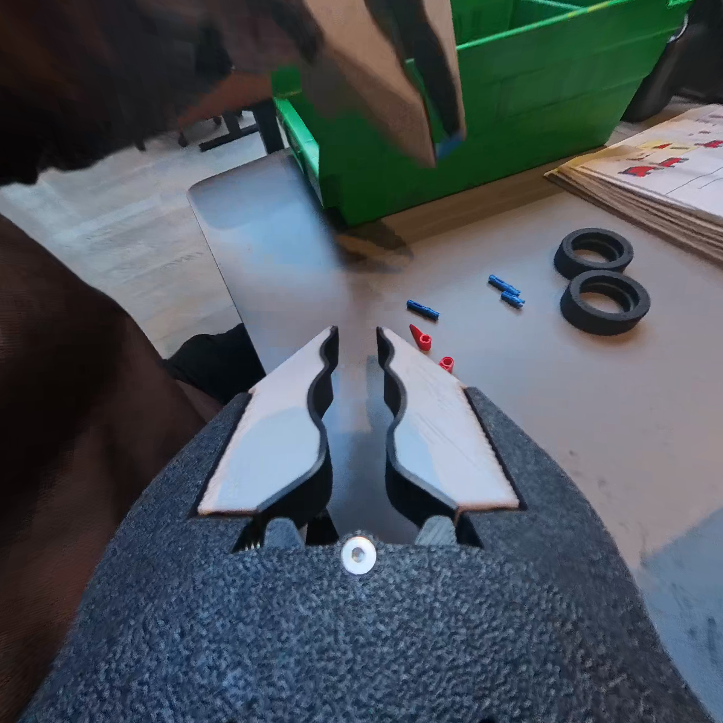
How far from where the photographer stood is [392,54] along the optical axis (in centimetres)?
11.7

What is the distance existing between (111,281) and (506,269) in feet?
5.993

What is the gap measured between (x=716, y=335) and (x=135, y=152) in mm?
3317

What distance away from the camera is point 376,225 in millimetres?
271

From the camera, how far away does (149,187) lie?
6.439ft

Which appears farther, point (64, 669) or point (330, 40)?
point (330, 40)

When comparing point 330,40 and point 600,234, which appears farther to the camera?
point 600,234

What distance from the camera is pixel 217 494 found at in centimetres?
6.5

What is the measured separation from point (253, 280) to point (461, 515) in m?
0.240

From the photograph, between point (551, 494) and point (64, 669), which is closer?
point (64, 669)

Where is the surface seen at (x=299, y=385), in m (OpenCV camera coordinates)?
(-0.020, 0.008, 0.097)

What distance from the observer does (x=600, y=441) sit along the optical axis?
150mm

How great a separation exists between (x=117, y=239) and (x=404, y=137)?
6.962ft

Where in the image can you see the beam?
[446,363]

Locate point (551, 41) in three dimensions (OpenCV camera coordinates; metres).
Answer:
(0.125, -0.211, 0.200)

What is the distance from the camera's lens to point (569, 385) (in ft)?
0.552

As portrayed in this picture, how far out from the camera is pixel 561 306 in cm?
19.6

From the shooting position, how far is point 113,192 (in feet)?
6.549
